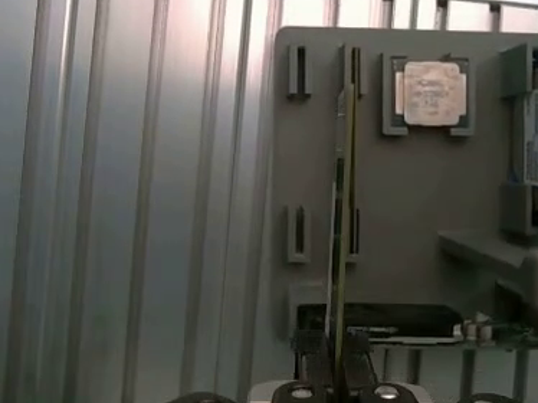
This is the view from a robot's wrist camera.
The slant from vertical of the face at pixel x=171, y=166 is 90 degrees.
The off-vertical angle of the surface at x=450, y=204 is 88 degrees.
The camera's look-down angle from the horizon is 86 degrees.
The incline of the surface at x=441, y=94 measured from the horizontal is 2 degrees.
